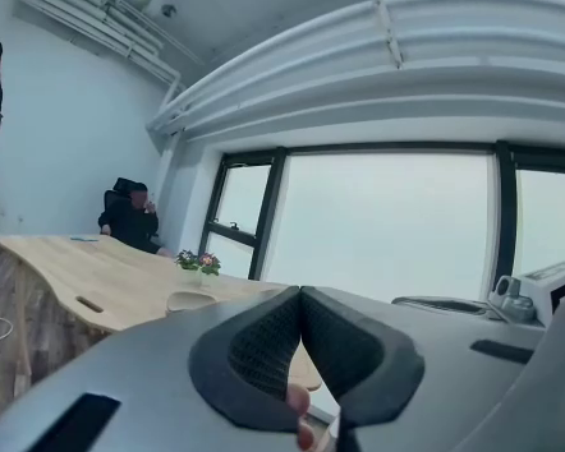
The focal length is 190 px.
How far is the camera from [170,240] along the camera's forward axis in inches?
87.12

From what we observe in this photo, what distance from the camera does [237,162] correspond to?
208.1cm

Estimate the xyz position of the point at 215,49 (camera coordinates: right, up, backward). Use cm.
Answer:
(-99.3, 243.0, -196.1)

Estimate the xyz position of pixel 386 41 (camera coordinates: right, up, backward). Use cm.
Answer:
(47.5, 83.2, -56.7)

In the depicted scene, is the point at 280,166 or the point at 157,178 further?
the point at 157,178

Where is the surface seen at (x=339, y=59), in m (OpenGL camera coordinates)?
(0.294, 0.871, -0.761)

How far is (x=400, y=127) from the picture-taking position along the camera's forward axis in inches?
37.32

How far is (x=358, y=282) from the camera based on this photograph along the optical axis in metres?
1.292

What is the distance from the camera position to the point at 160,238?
7.992 ft

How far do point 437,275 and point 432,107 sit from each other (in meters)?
1.000

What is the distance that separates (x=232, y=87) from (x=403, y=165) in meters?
1.435

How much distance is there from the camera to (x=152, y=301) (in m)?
0.601

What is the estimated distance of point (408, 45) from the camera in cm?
55.1

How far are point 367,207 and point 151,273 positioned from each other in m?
1.358

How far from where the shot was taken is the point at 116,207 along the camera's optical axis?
5.785ft

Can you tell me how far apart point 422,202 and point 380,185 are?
1.029 ft

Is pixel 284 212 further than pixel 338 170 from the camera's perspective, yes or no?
Yes

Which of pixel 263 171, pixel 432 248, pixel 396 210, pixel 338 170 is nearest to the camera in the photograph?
pixel 432 248

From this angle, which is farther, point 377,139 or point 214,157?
point 214,157

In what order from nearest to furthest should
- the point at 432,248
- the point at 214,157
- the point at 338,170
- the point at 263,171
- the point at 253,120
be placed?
the point at 432,248 < the point at 338,170 < the point at 253,120 < the point at 263,171 < the point at 214,157

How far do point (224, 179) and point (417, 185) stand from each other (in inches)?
78.10

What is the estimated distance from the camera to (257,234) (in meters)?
1.709

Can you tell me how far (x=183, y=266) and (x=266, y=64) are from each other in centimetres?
133.7
